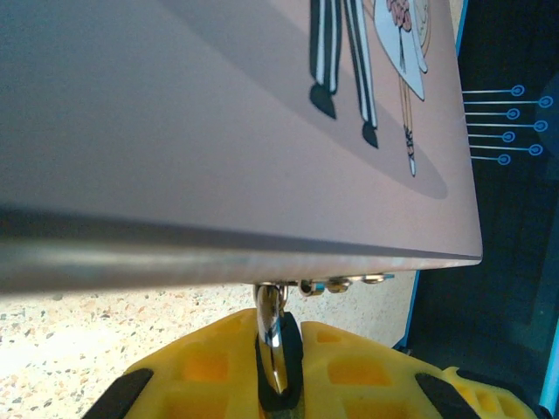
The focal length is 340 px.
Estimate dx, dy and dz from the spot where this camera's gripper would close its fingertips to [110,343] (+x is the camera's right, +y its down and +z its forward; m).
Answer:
(-0.082, 0.030, 0.068)

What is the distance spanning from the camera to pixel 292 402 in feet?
0.21

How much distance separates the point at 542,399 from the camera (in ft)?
1.69

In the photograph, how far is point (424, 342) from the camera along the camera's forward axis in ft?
2.05

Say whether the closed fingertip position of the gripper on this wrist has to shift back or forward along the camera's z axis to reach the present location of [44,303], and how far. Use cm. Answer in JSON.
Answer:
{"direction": "forward", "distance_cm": 4.3}

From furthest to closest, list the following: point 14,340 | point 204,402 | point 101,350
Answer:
1. point 101,350
2. point 14,340
3. point 204,402

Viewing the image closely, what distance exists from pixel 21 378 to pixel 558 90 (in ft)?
2.28

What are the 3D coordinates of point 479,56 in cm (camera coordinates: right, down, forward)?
(34.4, -26.2, 57.6)

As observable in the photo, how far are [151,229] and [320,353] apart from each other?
0.156ft

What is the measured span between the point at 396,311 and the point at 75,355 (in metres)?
0.47

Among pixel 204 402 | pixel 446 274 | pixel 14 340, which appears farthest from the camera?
pixel 446 274

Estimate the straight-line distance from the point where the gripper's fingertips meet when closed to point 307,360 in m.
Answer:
0.03

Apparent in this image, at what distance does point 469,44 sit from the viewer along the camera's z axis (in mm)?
587

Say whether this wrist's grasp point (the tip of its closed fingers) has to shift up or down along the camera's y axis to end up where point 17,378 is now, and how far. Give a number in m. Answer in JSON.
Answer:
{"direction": "down", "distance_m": 0.033}

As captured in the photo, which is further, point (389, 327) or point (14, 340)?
point (389, 327)

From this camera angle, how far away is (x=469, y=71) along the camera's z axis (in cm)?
58.6

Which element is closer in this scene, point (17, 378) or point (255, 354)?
point (255, 354)

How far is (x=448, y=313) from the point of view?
1.974ft

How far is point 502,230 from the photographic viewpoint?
0.55 m

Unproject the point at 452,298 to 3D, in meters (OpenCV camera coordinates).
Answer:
(0.307, 0.159, 0.597)

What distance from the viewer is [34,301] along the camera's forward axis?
0.13m

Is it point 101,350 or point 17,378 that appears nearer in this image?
point 17,378

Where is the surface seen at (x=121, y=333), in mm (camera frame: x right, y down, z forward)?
(-77, 61, 165)

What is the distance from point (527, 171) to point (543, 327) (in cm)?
24.3

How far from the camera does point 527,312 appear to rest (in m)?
0.53

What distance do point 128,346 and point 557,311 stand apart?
60.8 centimetres

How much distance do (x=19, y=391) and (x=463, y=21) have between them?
73.3 cm
